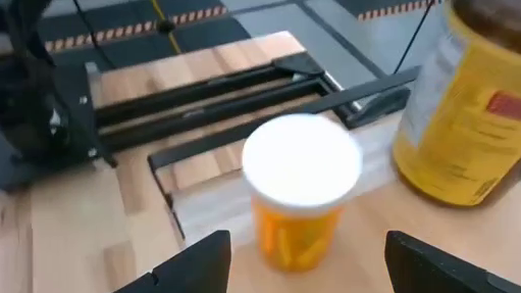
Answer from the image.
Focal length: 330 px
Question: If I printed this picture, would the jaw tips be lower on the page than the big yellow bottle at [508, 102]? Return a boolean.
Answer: True.

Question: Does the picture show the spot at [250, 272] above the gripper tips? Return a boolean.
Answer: False.

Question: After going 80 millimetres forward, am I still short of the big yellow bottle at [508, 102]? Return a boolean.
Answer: false

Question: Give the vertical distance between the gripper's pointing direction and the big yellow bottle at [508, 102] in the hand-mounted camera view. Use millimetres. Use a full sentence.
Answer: According to the wrist camera, the big yellow bottle at [508, 102] sits relative to the claw's center line at 41 millimetres up.

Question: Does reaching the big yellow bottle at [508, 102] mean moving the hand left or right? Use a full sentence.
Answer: The lateral correction needed for the big yellow bottle at [508, 102] is to the right.

